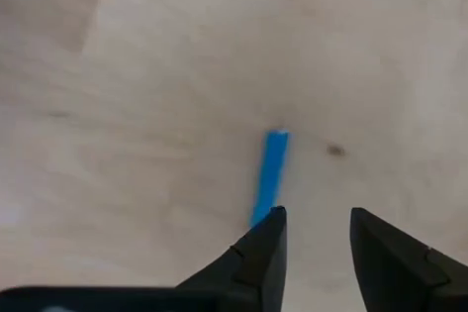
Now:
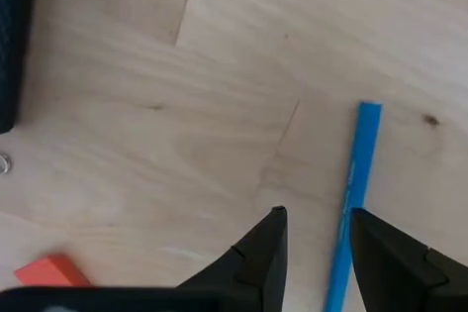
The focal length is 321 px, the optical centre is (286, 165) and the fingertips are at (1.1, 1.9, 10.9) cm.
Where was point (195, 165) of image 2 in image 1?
[100, 177]
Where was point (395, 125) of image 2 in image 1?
[301, 153]
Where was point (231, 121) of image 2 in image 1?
[138, 136]
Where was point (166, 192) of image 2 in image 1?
[68, 202]
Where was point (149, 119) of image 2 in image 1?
[52, 126]
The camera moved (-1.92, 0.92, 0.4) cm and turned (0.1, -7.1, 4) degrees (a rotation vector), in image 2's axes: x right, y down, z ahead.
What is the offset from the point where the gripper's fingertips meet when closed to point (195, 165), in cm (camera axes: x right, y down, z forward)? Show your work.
In image 1: (100, 177)
Lens distortion: small
Without the rotation = (100, 177) rotated by (-0.1, 7.1, -4) degrees = (151, 188)
Parallax in x = 151 − 195 = -44 px
Pixels from centre = 151 − 286 = -135 px
Depth = (focal length × move right − pixels from centre × move ahead) / parallax = (321 × (-1.92) − (-135) × 0.4) / (-44) = (-616.32 − (-54)) / (-44) = -562.32 / (-44) = 12.8 cm
Right of the camera = (x − centre x) × depth / focal length = (195 − 286) × 12.8 / 321 = -3.6 cm
Down from the camera = (y − centre y) × depth / focal length = (165 − 165) × 12.8 / 321 = 0.0 cm
From the fingertips = (right, down, depth) − fingertips = (-3.6, 0.0, 12.8) − (1.1, 1.9, 10.9) = (-4.7, -1.9, 1.9) cm
If I closed now, would that point be between the fingertips? no
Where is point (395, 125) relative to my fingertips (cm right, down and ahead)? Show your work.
In image 1: (301, 153)
Lens distortion: small
Without the rotation = (301, 153) rotated by (-0.1, 7.1, -4) degrees = (340, 151)
Parallax in x = 340 − 395 = -55 px
Pixels from centre = 340 − 286 = 54 px
Depth = (focal length × move right − pixels from centre × move ahead) / parallax = (321 × (-1.92) − 54 × 0.4) / (-55) = (-616.32 − 21.6) / (-55) = -637.92 / (-55) = 11.6 cm
Right of the camera = (x − centre x) × depth / focal length = (395 − 286) × 11.6 / 321 = 3.9 cm
Down from the camera = (y − centre y) × depth / focal length = (125 − 165) × 11.6 / 321 = -1.4 cm
From the fingertips = (right, down, depth) − fingertips = (3.9, -1.4, 11.6) − (1.1, 1.9, 10.9) = (2.8, -3.3, 0.7) cm
If I closed now, would that point be between the fingertips? no
